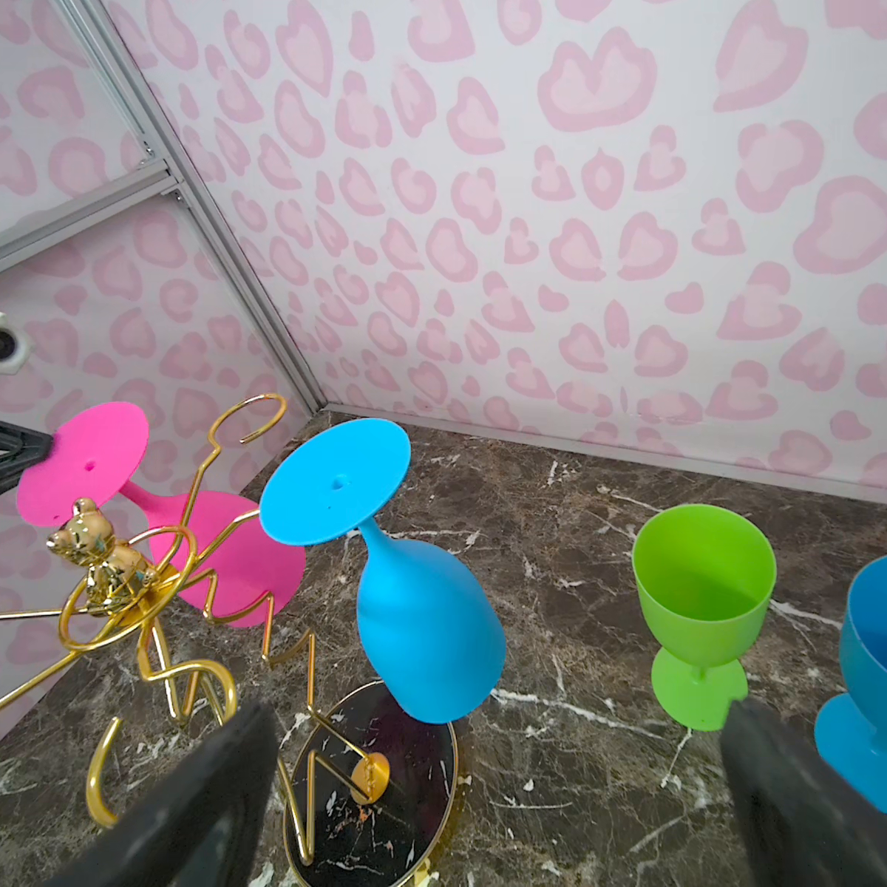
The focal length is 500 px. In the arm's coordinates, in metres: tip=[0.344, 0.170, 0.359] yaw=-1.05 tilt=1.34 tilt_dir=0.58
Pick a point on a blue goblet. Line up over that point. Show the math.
Blue goblet: pixel (428, 623)
Spot straight below the gripper: below the image
Offset right in the image ≈ -0.072 m
Offset up in the image ≈ 0.110 m
Image right, in the arm's axes = (cos(yaw), sin(yaw)) = (cos(-1.05), sin(-1.05)) = (0.498, -0.867)
Image up, in the arm's axes = (-sin(yaw), cos(yaw)) = (0.867, 0.498)
Move = offset right · image right + offset up · image up = -0.072 · (0.498, -0.867) + 0.110 · (0.867, 0.498) = (0.060, 0.117) m
New position = tip + move = (0.344, 0.170) + (0.060, 0.117) = (0.404, 0.287) m
Distance to move = √(0.060² + 0.117²) = 0.131 m
Lined up to begin with (within 0.02 m)? 0.131 ≥ 0.02, so no
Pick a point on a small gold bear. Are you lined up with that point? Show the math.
Small gold bear: pixel (83, 543)
Spot straight below the gripper: below the image
Offset right in the image ≈ -0.192 m
Offset up in the image ≈ 0.105 m
Image right, in the arm's axes = (cos(yaw), sin(yaw)) = (cos(-1.05), sin(-1.05)) = (0.498, -0.867)
Image up, in the arm's axes = (-sin(yaw), cos(yaw)) = (0.867, 0.498)
Move = offset right · image right + offset up · image up = -0.192 · (0.498, -0.867) + 0.105 · (0.867, 0.498) = (-0.005, 0.219) m
New position = tip + move = (0.344, 0.170) + (-0.005, 0.219) = (0.339, 0.389) m
Distance to move = √((-0.005)² + 0.219²) = 0.219 m
Lined up (within 0.02 m)? 0.219 ≥ 0.02, so no
